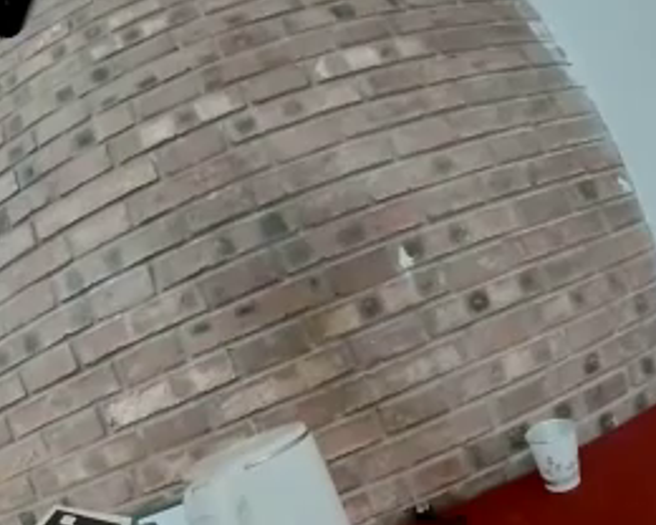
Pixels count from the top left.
What's the camera depth reading for the point at (84,276)? Measure in cm. 56.6 centimetres
Which lies at a shorter distance from the camera: the point at (402,331) or the small paper cup? The small paper cup
